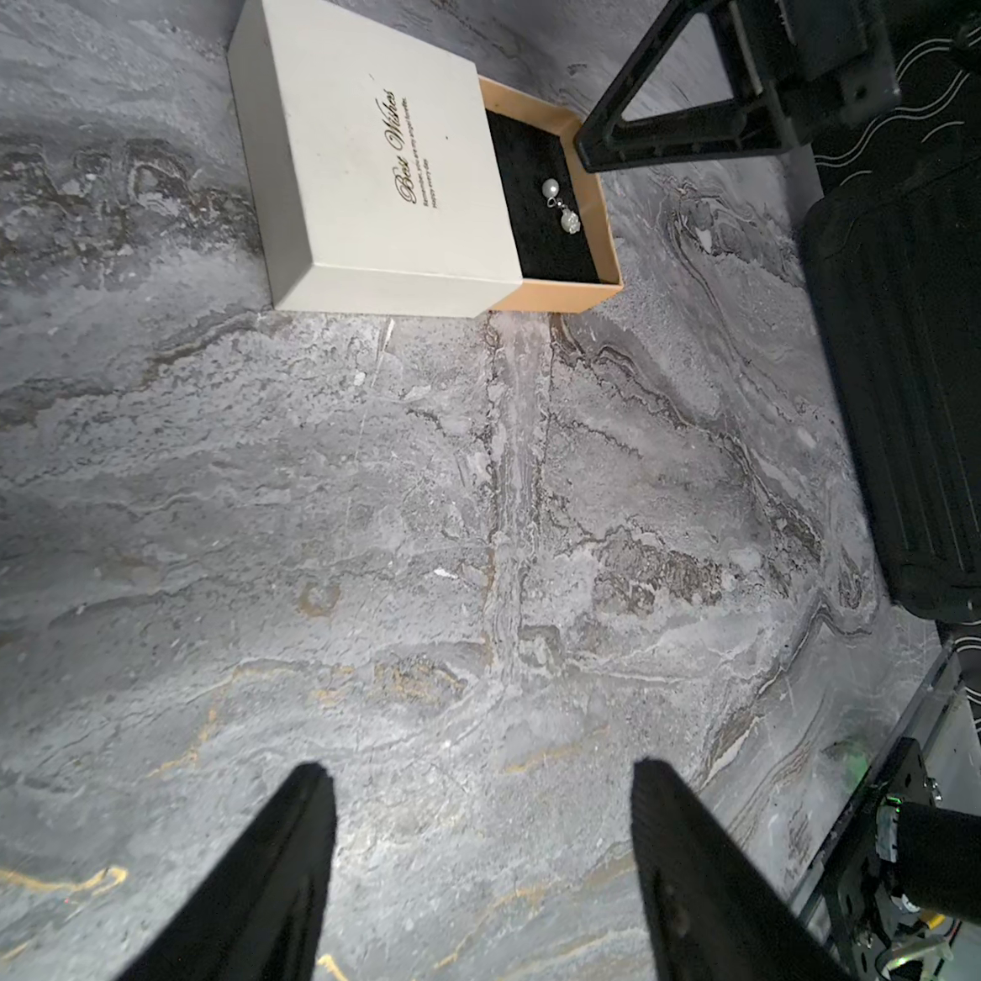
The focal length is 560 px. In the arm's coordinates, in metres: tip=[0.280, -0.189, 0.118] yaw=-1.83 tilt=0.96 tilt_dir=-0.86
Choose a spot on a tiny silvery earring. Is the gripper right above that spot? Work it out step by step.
Tiny silvery earring: pixel (551, 187)
Where the gripper would land: (268, 725)
Error right in the picture: about 0.100 m
Error up in the picture: about 0.220 m
Picture right, in the arm's axes = (cos(yaw), sin(yaw)) = (cos(-1.83), sin(-1.83)) = (-0.256, -0.967)
Picture up, in the arm's axes = (-sin(yaw), cos(yaw)) = (0.967, -0.256)
Move = error right * picture right + error up * picture up = 0.100 * (-0.256, -0.967) + 0.220 * (0.967, -0.256) = (0.187, -0.153) m
New position = tip + move = (0.280, -0.189) + (0.187, -0.153) = (0.467, -0.342) m
Length of the move = sqrt(0.187^2 + (-0.153)^2) = 0.242 m
Lined up (within 0.02 m)? 0.242 >= 0.02, so no
